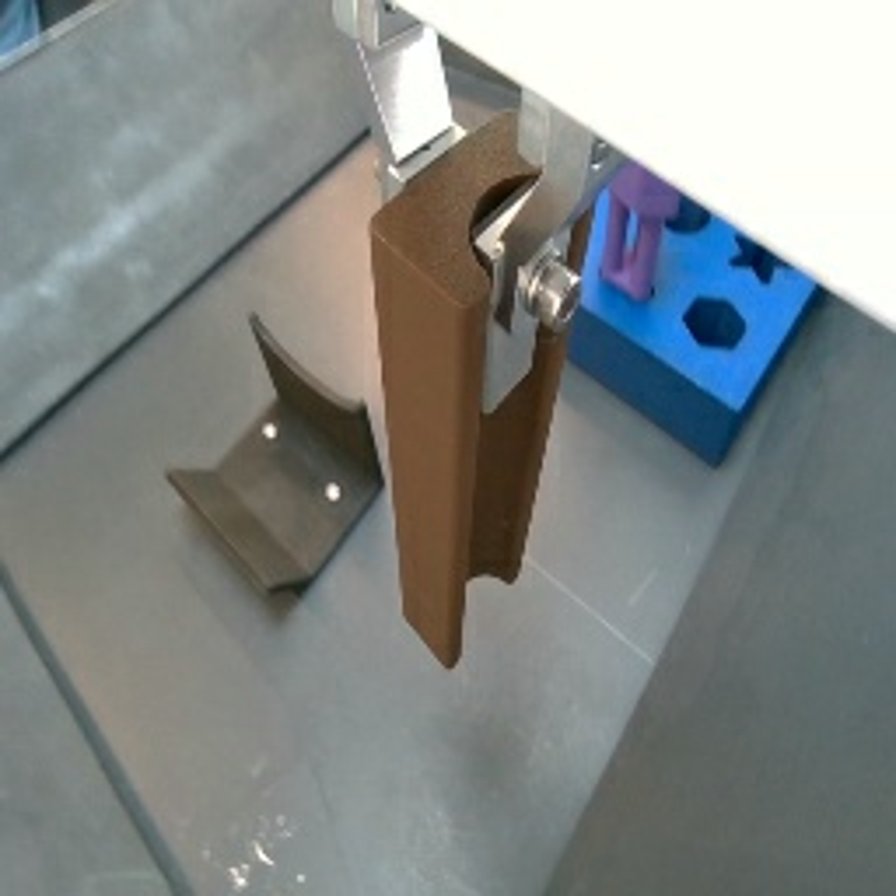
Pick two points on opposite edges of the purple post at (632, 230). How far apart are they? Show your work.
Physical size ≈ 3.7 cm
Edges: (610, 223), (660, 239)
Apparent size = √((660 - 610)² + (239 - 223)²) = 52 px
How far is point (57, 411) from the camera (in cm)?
49.6
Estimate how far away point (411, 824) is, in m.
0.311
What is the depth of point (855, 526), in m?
0.286
